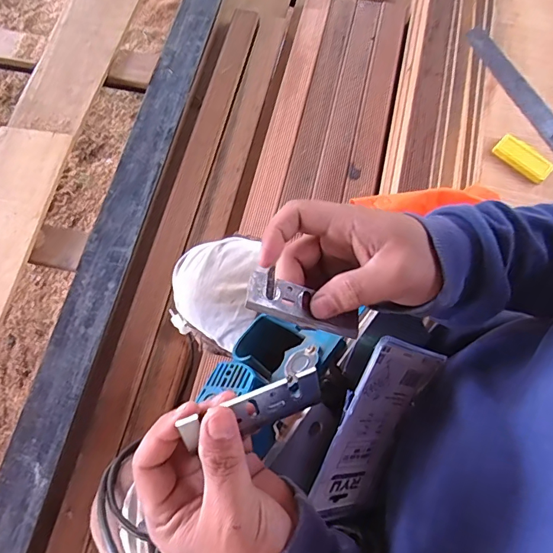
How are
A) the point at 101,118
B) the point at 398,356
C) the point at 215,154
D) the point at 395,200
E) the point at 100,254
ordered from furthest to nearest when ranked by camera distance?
the point at 101,118, the point at 215,154, the point at 100,254, the point at 395,200, the point at 398,356

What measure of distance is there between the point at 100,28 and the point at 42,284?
1.144 metres

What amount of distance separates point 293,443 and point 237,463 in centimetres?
11.9

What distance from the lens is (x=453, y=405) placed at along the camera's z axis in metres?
0.329

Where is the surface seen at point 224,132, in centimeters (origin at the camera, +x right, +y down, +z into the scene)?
(-13.2, -36.1, 109.8)

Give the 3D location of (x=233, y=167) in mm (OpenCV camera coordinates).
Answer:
(-104, -262, 1054)

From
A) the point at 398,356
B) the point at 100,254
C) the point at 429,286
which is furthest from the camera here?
the point at 100,254

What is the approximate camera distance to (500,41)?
2.564 feet

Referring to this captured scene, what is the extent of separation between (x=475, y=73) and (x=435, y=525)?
2.472 ft

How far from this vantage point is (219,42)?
1205 millimetres

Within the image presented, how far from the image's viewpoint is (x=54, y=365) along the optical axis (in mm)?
837

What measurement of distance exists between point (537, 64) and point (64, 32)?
105.5 centimetres

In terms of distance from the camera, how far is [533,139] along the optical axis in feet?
2.337

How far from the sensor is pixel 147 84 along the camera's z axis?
1085 mm

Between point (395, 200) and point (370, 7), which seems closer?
point (395, 200)

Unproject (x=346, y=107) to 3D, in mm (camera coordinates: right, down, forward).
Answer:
(177, -428, 1104)

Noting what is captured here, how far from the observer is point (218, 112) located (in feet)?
3.634

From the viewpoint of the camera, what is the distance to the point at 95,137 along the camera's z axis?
84.26 inches

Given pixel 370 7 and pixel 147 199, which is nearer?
pixel 147 199

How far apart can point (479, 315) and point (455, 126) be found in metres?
0.585

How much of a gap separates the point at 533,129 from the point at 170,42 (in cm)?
86.5

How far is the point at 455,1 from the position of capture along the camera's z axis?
1.001 metres
